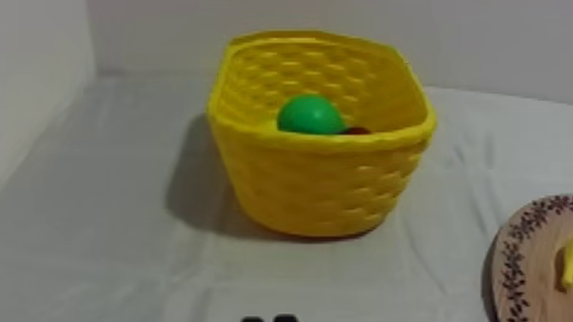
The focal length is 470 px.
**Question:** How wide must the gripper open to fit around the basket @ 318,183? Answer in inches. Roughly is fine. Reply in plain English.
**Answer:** The basket @ 318,183 is approximately 6 inches in width.

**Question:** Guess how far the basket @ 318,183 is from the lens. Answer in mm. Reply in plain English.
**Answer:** Seen from the camera, the basket @ 318,183 lies at a depth of 332 millimetres.

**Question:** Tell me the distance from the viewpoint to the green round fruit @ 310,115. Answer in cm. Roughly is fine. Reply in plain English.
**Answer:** The camera sees the green round fruit @ 310,115 at a depth of 43 centimetres.

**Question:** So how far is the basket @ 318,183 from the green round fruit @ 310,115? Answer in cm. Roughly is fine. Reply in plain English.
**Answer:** Taking depth into account, the basket @ 318,183 and the green round fruit @ 310,115 are 12 centimetres apart.

